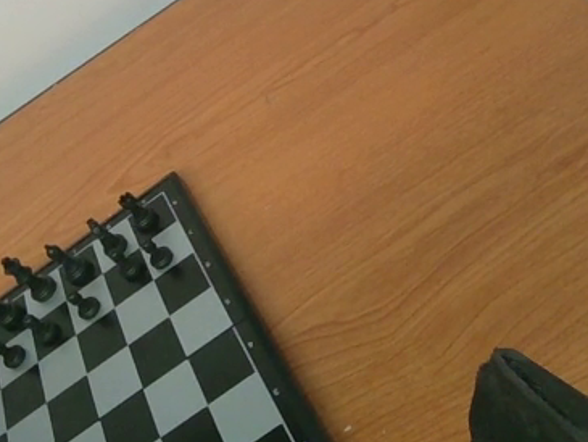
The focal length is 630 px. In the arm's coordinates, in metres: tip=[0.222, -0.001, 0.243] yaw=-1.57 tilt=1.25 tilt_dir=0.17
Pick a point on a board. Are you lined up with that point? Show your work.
Board: at (161, 426)
Spot straight below the gripper: below the image
Gap right in the image ≈ -0.150 m
Gap up in the image ≈ 0.078 m
Image right, in the arm's axes = (cos(yaw), sin(yaw)) = (cos(-1.57), sin(-1.57)) = (0.001, -1.000)
Image up, in the arm's axes = (-sin(yaw), cos(yaw)) = (1.000, 0.001)
Move = gap right × image right + gap up × image up = -0.150 × (0.001, -1.000) + 0.078 × (1.000, 0.001) = (0.078, 0.150) m
New position = tip + move = (0.222, -0.001) + (0.078, 0.150) = (0.300, 0.149) m
Distance to move = √(0.078² + 0.150²) = 0.169 m
Lined up (within 0.02 m)? 0.169 ≥ 0.02, so no
